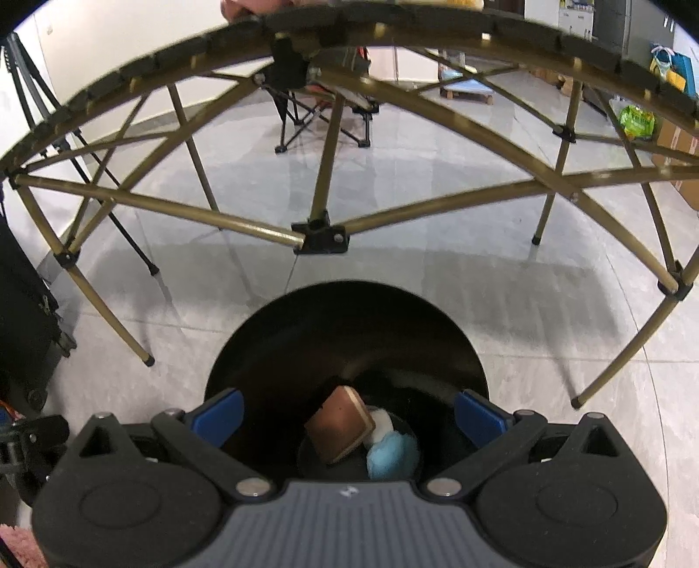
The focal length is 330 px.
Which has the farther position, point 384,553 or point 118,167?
point 118,167

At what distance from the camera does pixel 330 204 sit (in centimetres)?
84.3

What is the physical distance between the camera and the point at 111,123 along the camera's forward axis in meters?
1.632

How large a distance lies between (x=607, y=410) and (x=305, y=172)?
1033 mm

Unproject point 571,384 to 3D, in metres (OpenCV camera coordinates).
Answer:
(0.403, 0.126, 0.488)

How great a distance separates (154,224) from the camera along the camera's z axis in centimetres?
88.9

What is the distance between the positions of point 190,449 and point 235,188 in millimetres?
1050

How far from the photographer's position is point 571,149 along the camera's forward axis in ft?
3.557

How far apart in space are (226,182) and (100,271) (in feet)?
1.704

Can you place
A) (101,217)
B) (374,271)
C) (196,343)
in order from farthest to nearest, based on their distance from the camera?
(374,271) > (196,343) > (101,217)

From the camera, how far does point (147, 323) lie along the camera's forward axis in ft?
2.112

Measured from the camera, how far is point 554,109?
1562 mm

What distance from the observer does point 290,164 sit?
3.327ft

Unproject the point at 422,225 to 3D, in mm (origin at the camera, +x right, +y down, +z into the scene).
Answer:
(173, -222, 763)

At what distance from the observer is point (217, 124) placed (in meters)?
1.452

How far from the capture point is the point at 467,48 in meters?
0.128

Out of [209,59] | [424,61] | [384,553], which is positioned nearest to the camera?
[384,553]

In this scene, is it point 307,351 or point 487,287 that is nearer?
point 307,351

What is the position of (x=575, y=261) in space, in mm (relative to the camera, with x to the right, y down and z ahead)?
(562, -137, 666)

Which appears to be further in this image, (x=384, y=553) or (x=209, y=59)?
(x=209, y=59)

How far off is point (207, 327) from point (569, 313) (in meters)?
0.762

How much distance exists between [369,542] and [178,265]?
85.4cm

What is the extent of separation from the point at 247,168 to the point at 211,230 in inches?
13.86
